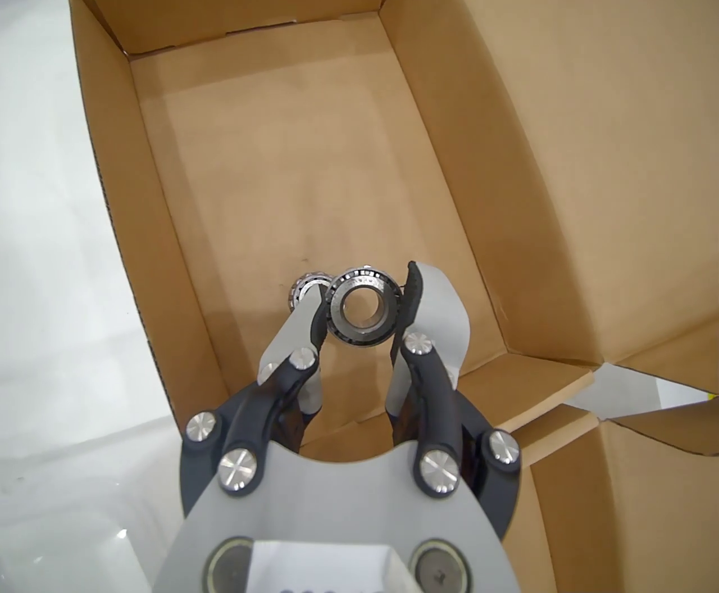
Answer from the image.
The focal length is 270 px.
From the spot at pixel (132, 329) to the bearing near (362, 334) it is 15.3 cm.
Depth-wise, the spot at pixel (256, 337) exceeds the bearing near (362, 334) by 5.4 cm.
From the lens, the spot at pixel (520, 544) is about 18.6 cm away.
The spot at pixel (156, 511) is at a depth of 16.0 cm.
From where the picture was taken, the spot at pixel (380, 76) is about 20.4 cm away.
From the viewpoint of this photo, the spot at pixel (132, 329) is 16.8 cm away.
